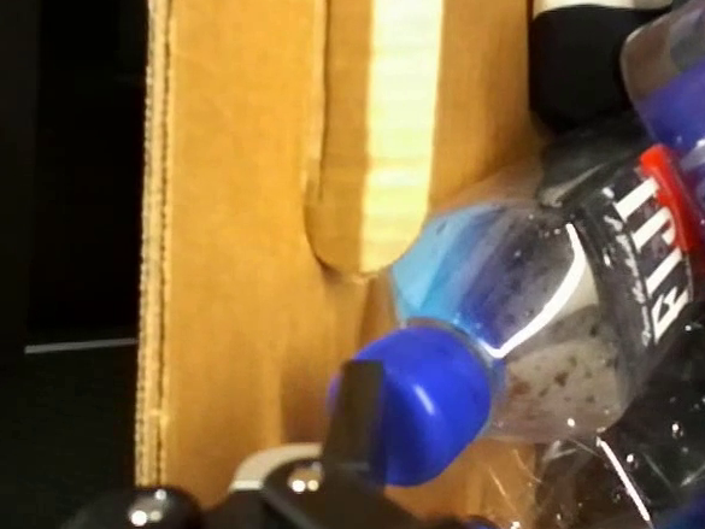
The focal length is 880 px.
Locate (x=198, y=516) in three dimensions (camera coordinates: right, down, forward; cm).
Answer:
(-1.9, 3.1, 11.1)

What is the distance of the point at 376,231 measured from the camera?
0.684 ft

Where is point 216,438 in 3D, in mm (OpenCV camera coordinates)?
(-28, 37, 189)

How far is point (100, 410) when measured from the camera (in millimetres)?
1841

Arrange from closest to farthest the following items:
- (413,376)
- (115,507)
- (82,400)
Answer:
(115,507), (413,376), (82,400)

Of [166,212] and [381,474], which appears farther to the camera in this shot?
[166,212]

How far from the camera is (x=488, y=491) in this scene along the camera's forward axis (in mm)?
242

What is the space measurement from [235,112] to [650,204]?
0.109m

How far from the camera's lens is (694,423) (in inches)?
9.70

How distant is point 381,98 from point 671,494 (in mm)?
134

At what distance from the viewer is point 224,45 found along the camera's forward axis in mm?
189

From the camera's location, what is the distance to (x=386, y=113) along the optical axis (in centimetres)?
20.8

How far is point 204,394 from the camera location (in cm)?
18.7

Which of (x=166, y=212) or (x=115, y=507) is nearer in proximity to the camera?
(x=115, y=507)

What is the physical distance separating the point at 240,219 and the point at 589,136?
13.2cm

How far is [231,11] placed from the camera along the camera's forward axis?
0.191 meters

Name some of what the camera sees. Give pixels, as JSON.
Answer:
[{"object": "water bottle", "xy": [558, 299]}]

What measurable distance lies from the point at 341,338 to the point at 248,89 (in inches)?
2.55
